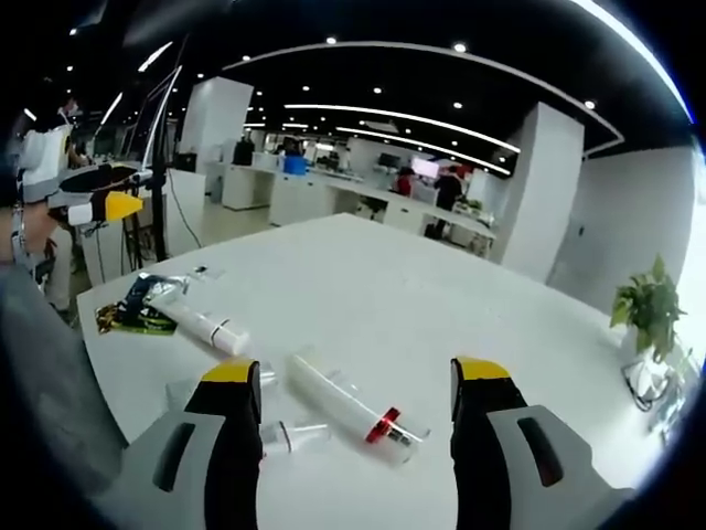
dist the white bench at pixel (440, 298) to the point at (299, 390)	1.3ft
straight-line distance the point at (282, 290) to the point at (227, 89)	15.1ft
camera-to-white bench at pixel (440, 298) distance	1.7ft
